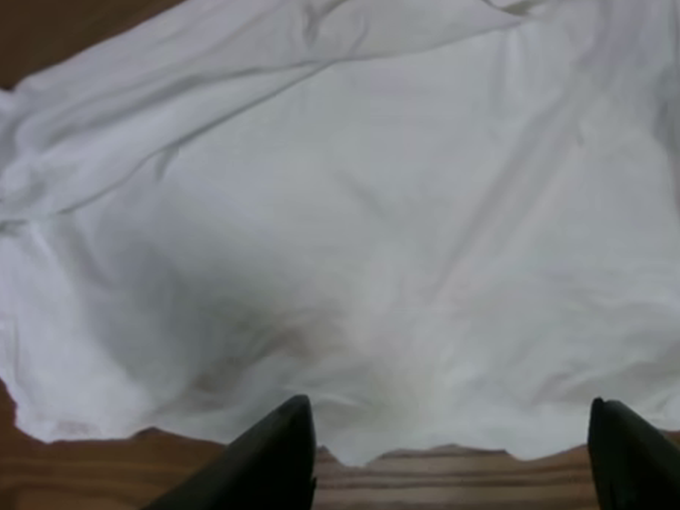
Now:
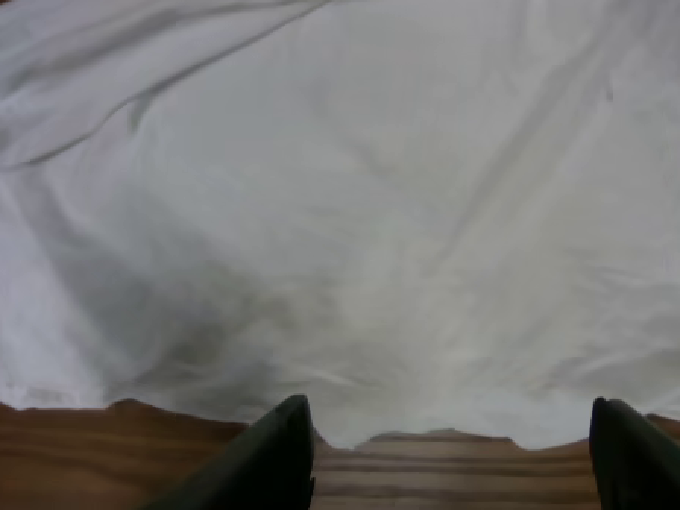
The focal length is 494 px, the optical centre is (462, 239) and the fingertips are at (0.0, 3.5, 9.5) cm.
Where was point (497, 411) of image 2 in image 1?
[493, 425]
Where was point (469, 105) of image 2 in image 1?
[459, 151]
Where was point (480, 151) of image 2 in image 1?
[469, 190]
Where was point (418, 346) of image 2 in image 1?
[419, 368]
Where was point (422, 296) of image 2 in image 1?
[421, 321]
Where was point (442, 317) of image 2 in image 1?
[440, 340]
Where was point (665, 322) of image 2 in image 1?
[639, 337]
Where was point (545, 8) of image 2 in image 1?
[521, 67]
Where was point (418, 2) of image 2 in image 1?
[411, 63]
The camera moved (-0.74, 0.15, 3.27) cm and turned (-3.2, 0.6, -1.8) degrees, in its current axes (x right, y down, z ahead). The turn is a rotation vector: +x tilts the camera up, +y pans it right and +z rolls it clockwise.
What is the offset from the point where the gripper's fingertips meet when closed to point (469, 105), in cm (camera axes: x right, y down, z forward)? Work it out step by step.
Match in image 1: (459, 151)
Lens distortion: small
Corrected for the turn = (459, 151) rotated by (3.2, -0.6, 1.8) degrees = (457, 122)
Parallax in y = 122 − 105 = 17 px
Pixels from centre = 122 − 239 = -117 px
Depth = (focal length × move down − pixels from centre × move ahead) ÷ parallax = (494 × 0.15 − (-117) × 3.27) ÷ 17 = (74.1 − (-382.59)) ÷ 17 = 456.69 ÷ 17 = 26.9 cm
Right of the camera = (x − centre x) × depth ÷ focal length = (469 − 462) × 26.9 ÷ 494 = 0.4 cm
Down from the camera = (y − centre y) × depth ÷ focal length = (105 − 239) × 26.9 ÷ 494 = -7.3 cm
Offset = (right, down, depth) − fingertips = (0.4, -7.3, 26.9) − (0.0, 3.5, 9.5) = (0.4, -10.8, 17.4) cm
If I closed now, would that point be between the fingertips? no
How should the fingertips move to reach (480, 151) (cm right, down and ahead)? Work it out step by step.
Match in image 1: (469, 190)
Lens distortion: small
Corrected for the turn = (469, 190) rotated by (3.2, -0.6, 1.8) degrees = (466, 162)
Parallax in x = 466 − 480 = -14 px
Pixels from centre = 466 − 462 = 4 px
Depth = (focal length × move right − pixels from centre × move ahead) ÷ parallax = (494 × (-0.74) − 4 × 3.27) ÷ (-14) = (-365.56 − 13.08) ÷ (-14) = -378.64 ÷ (-14) = 27.0 cm
Right of the camera = (x − centre x) × depth ÷ focal length = (480 − 462) × 27.0 ÷ 494 = 1.0 cm
Down from the camera = (y − centre y) × depth ÷ focal length = (151 − 239) × 27.0 ÷ 494 = -4.8 cm
Offset = (right, down, depth) − fingertips = (1.0, -4.8, 27.0) − (0.0, 3.5, 9.5) = (1.0, -8.3, 17.5) cm
If I closed now, would that point be between the fingertips? no
